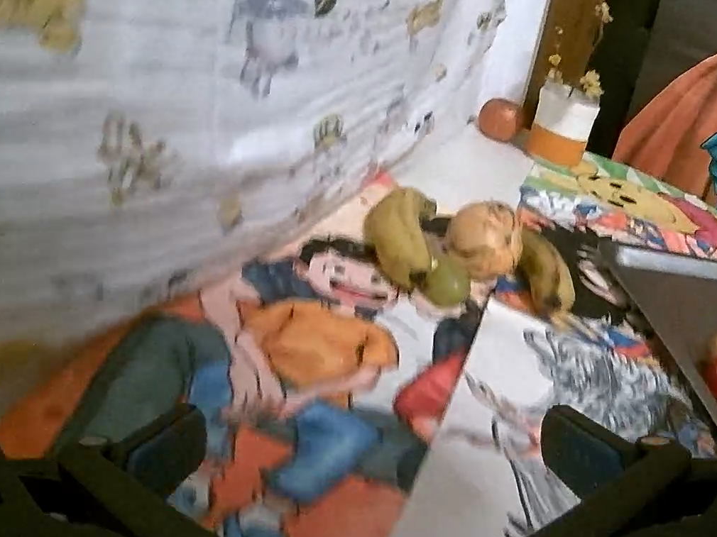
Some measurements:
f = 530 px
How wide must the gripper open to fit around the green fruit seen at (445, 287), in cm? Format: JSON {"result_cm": 2.8}
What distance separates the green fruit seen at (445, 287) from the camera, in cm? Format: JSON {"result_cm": 30.9}
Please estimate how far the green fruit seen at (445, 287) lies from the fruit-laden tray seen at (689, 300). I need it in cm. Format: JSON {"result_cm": 24.8}
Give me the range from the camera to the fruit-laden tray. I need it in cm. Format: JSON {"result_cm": 39.7}
